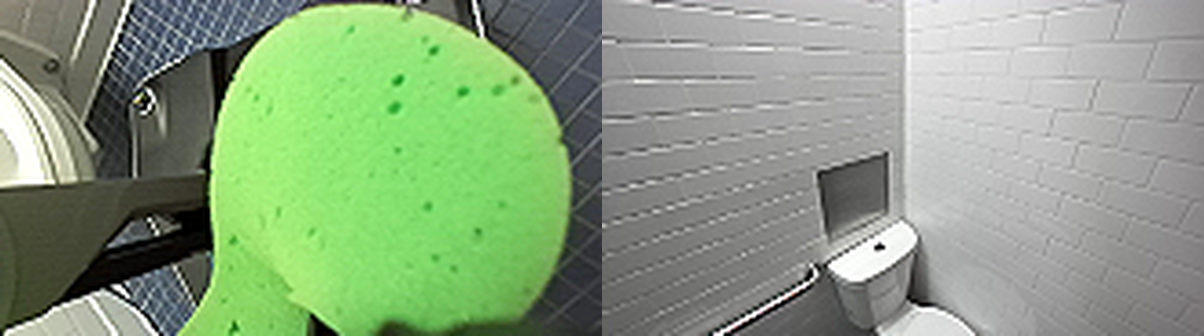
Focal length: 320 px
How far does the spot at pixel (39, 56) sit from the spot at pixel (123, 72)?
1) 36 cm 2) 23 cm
2) 23 cm
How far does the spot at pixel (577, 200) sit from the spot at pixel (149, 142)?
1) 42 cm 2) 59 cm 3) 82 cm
3) 82 cm
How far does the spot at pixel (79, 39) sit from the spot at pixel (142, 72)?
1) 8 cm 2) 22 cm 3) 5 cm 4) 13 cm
2) 22 cm
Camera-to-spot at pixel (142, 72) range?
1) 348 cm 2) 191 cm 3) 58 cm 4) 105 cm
4) 105 cm
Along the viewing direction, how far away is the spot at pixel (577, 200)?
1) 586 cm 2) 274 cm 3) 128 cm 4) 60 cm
4) 60 cm
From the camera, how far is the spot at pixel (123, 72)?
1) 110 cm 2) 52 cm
1) 110 cm
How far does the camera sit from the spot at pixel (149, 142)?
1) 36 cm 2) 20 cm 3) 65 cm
3) 65 cm
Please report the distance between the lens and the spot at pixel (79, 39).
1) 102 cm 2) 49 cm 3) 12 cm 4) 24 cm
1) 102 cm
